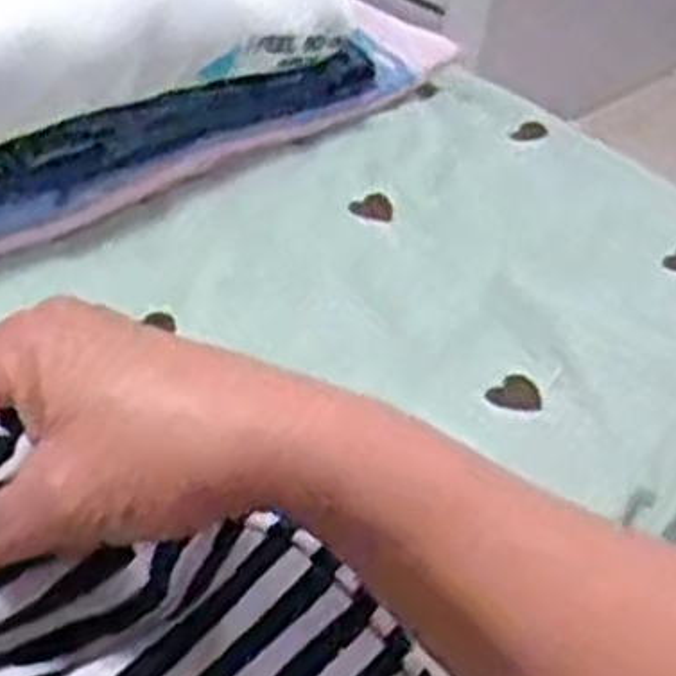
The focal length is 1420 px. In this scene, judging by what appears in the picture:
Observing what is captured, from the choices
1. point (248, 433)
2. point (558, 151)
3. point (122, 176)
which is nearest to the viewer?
point (248, 433)

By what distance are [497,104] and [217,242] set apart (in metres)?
0.222

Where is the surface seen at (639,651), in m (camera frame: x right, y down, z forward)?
(0.078, 0.082, 0.381)

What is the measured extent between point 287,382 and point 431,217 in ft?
1.063

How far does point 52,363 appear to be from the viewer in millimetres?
407

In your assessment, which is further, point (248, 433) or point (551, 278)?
point (551, 278)

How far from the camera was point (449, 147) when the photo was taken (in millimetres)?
781

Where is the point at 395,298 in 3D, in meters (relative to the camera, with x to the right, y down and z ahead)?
(0.027, -0.019, 0.680)

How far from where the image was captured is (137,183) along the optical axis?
0.674m

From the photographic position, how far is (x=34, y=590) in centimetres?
42.9

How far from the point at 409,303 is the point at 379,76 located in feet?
0.497

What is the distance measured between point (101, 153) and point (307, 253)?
11.2cm

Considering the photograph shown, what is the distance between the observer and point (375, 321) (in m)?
0.670

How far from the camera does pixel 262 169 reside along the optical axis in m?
0.709

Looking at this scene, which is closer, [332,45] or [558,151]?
[332,45]

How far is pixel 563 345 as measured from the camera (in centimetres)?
63.2

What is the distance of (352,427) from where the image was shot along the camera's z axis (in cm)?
40.1

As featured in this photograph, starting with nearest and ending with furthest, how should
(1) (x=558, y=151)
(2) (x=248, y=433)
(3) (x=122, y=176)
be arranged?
(2) (x=248, y=433) → (3) (x=122, y=176) → (1) (x=558, y=151)

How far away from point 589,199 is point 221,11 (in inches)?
8.40

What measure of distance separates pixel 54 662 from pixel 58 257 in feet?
0.864

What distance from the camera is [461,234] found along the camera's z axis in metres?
0.713

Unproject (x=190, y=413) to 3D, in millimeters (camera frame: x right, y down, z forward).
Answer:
(-41, 21, 399)

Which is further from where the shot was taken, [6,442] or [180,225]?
[180,225]
